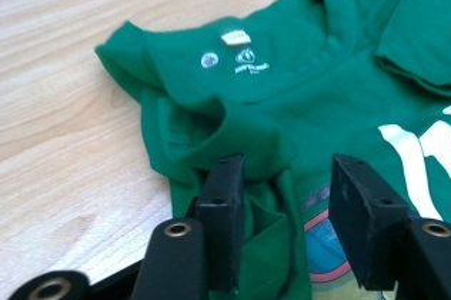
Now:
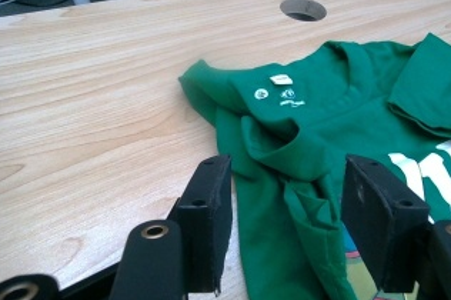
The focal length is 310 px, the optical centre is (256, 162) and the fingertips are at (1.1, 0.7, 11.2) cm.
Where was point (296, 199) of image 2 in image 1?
[248, 205]
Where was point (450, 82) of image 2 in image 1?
out of view
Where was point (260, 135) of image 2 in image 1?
[190, 122]
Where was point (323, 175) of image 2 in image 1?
[279, 171]
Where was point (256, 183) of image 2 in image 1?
[192, 189]
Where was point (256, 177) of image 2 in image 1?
[190, 182]
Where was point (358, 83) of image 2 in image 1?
[339, 32]
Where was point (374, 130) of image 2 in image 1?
[359, 96]
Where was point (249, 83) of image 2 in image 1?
[193, 47]
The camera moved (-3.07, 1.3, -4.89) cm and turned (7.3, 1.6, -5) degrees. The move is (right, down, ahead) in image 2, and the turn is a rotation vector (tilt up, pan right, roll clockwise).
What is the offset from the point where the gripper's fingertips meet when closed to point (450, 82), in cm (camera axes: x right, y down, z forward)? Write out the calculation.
Match in image 1: out of view, so can't triangulate
Estimated depth ~ 23.1 cm
Right of the camera ~ 14.6 cm
Down from the camera ~ -6.1 cm
From the fingertips = (right, down, depth) - fingertips = (14.6, -6.1, 23.1) - (1.1, 0.7, 11.2) = (13.5, -6.8, 11.9) cm
Would closing now pinch that exact spot? no
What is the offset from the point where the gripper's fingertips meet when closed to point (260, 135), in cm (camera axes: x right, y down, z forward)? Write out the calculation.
Match in image 1: (190, 122)
Lens distortion: small
Corrected for the turn = (190, 122) rotated by (-7.3, -1.6, 5) degrees = (184, 156)
Parallax in x = 184 - 260 = -76 px
Pixels from centre = 184 - 256 = -72 px
Depth = (focal length * move right - pixels from centre * move ahead) / parallax = (310 * (-3.07) - (-72) * (-4.89)) / (-76) = (-951.7 - 352.08) / (-76) = -1303.78 / (-76) = 17.2 cm
Right of the camera = (x - centre x) * depth / focal length = (260 - 256) * 17.2 / 310 = 0.2 cm
Down from the camera = (y - centre y) * depth / focal length = (135 - 162) * 17.2 / 310 = -1.5 cm
From the fingertips = (right, down, depth) - fingertips = (0.2, -1.5, 17.2) - (1.1, 0.7, 11.2) = (-0.9, -2.2, 6.0) cm
Would closing now pinch that exact spot? no
